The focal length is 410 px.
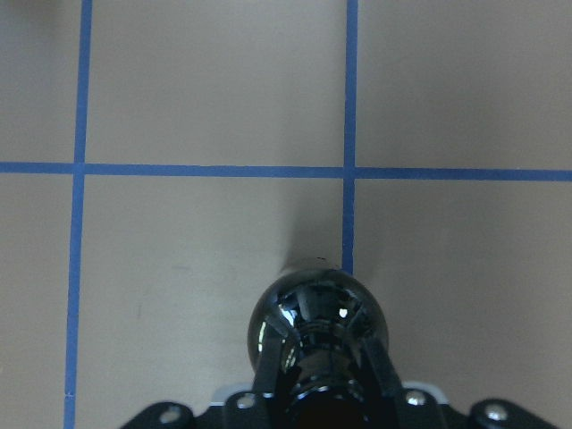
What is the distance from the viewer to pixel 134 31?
0.372 meters

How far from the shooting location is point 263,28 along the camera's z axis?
14.54 inches

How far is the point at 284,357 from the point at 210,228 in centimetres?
22.4

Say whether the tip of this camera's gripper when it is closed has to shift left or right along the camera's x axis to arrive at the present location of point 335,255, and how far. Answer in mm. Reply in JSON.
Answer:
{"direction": "right", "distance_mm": 28}

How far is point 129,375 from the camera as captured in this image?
1.185 feet

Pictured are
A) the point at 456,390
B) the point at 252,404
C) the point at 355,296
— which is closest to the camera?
the point at 252,404

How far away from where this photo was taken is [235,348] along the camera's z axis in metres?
0.360

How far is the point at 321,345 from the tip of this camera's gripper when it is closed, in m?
0.008

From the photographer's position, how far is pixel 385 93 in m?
0.365

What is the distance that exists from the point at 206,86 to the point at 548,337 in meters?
0.371

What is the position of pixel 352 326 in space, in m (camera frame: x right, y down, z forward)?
(0.028, 0.051, 0.186)

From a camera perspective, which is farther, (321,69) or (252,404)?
(321,69)

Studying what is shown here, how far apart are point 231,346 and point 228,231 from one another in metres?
0.100

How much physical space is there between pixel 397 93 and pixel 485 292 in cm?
19.0

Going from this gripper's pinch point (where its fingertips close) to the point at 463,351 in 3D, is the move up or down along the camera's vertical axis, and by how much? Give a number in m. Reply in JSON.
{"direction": "down", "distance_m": 0.060}

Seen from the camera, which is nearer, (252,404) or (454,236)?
(252,404)

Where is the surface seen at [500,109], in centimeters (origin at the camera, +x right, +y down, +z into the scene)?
(18.5, -9.2, 36.2)

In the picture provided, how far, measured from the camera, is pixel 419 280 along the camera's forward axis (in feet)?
1.177

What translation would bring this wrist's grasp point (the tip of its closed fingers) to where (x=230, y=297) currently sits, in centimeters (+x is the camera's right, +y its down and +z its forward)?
(-6.4, 1.4, 20.1)

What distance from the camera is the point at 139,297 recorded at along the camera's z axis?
1.193ft

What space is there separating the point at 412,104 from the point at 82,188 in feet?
0.990

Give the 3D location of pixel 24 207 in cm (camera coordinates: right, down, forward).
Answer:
(-23.7, -0.5, 36.9)

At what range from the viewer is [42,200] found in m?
0.369

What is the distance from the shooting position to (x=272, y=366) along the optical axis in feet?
0.450

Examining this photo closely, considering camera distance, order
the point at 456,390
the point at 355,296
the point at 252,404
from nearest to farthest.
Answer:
the point at 252,404, the point at 355,296, the point at 456,390

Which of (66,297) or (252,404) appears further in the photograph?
(66,297)

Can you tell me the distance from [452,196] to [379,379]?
0.868 feet
